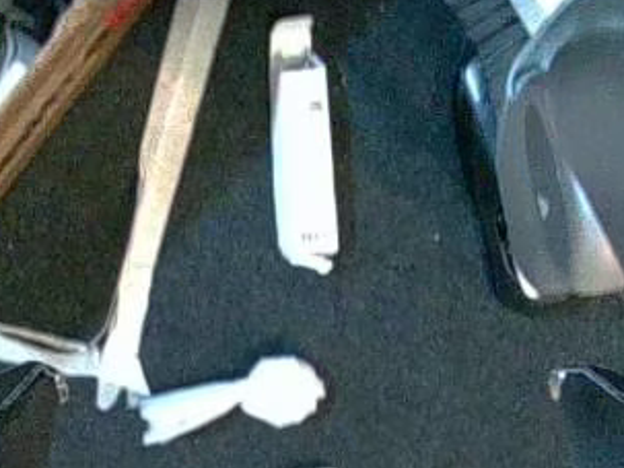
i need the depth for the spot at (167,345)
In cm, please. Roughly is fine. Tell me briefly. 63 centimetres or so.
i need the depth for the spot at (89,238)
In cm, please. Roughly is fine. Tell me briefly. 61 centimetres or so.
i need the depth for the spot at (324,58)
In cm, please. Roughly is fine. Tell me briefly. 59 centimetres or so.
